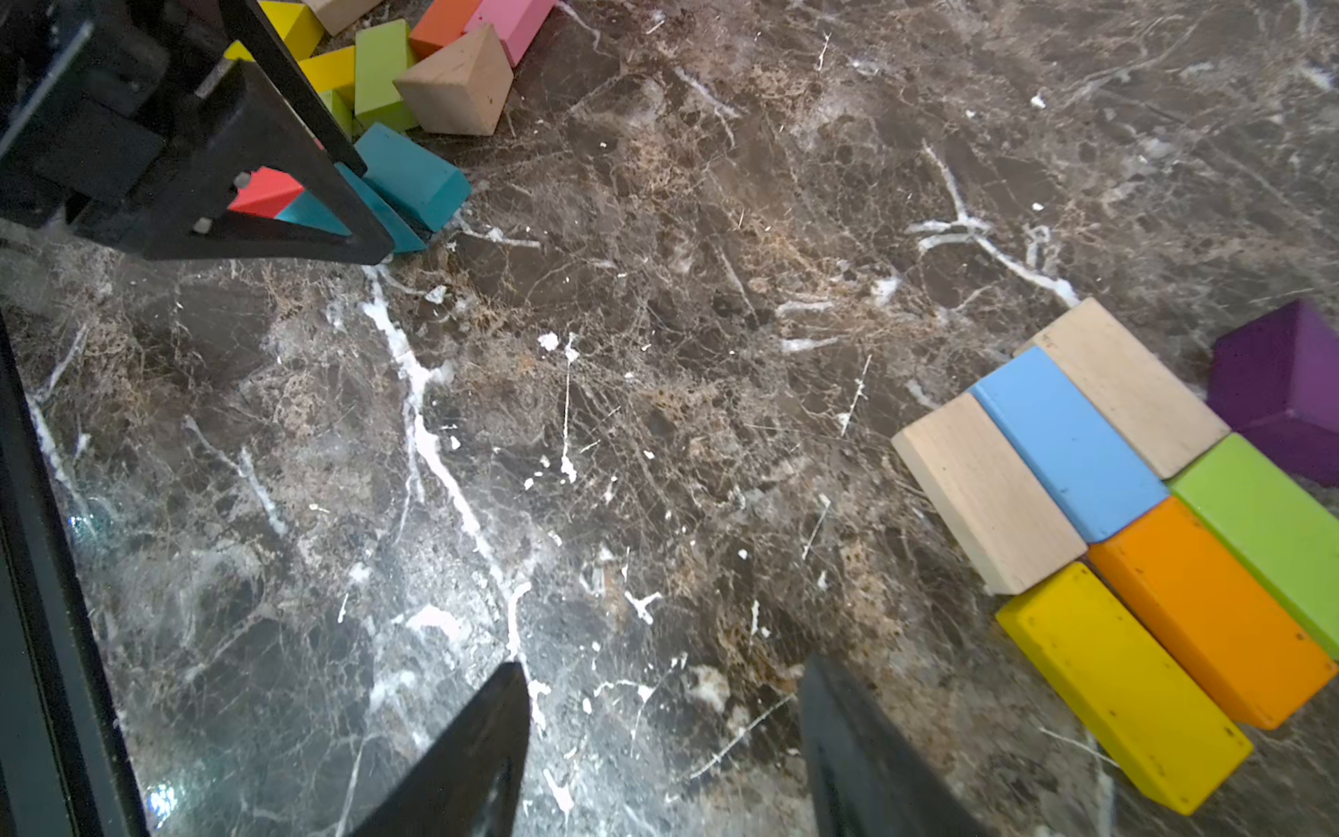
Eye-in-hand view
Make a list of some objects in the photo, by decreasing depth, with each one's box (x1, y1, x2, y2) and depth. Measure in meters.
- green wooden block: [354, 19, 418, 132], 0.257 m
- blue wooden block: [356, 123, 472, 232], 0.225 m
- natural wood block: [395, 24, 513, 135], 0.225 m
- natural wood block: [1015, 297, 1229, 479], 0.163 m
- blue wooden block: [971, 347, 1169, 543], 0.157 m
- natural wood block: [893, 393, 1085, 594], 0.157 m
- yellow wooden block: [997, 564, 1253, 815], 0.136 m

